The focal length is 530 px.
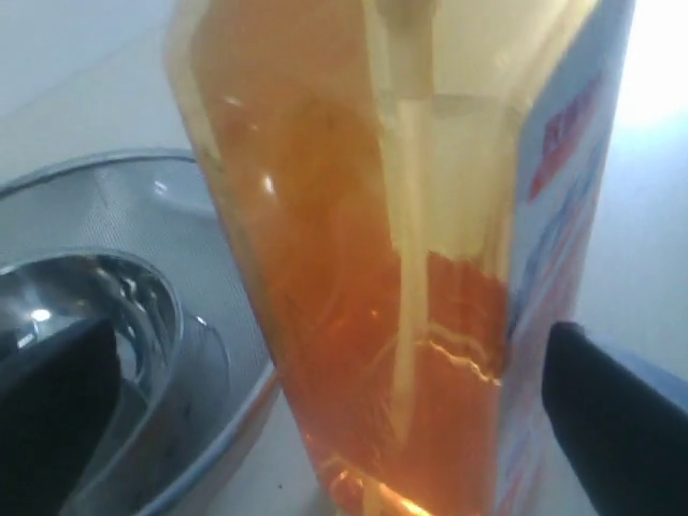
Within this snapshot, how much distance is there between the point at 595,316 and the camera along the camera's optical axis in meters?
0.253

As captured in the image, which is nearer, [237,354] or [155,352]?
[155,352]

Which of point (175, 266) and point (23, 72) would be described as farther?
point (23, 72)

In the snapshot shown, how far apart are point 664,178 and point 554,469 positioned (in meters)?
0.196

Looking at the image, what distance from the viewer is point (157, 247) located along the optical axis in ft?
1.064

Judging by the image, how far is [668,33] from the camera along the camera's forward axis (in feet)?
1.445

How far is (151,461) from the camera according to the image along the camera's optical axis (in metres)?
0.176

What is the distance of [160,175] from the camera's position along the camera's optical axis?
0.995ft

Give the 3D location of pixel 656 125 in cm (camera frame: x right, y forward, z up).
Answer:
(20.8, 35.3, 7.2)

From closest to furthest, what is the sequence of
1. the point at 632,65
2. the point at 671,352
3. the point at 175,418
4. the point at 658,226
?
the point at 175,418 < the point at 671,352 < the point at 658,226 < the point at 632,65

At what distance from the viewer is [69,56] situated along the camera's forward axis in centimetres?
59.1

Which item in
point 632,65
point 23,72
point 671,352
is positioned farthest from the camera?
point 23,72

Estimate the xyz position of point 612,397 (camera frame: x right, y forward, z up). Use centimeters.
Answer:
(4.3, 8.6, -2.6)

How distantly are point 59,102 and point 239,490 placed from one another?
49.6 centimetres

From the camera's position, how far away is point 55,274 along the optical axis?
248 millimetres

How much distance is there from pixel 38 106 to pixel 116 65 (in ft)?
0.335

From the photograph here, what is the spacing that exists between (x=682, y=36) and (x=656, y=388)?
46.4 cm

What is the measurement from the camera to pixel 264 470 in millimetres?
228

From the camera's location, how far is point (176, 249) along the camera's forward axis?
32.5cm

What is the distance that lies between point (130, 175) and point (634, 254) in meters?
0.275

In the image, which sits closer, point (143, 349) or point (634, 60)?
point (143, 349)

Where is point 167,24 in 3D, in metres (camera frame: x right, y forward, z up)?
(-0.227, 0.694, 0.273)

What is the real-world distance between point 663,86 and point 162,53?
50.7cm
